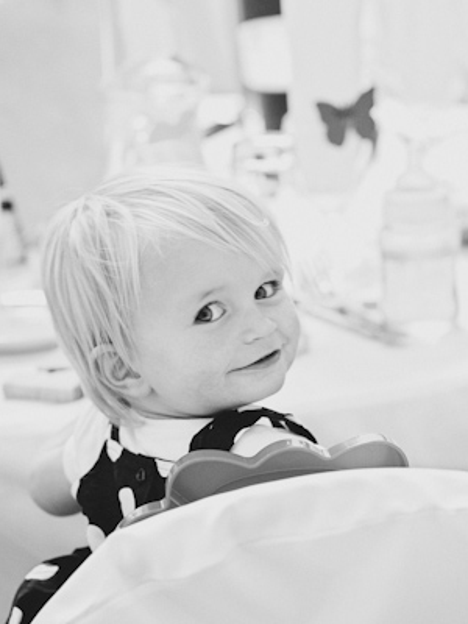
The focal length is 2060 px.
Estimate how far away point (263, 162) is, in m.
2.32
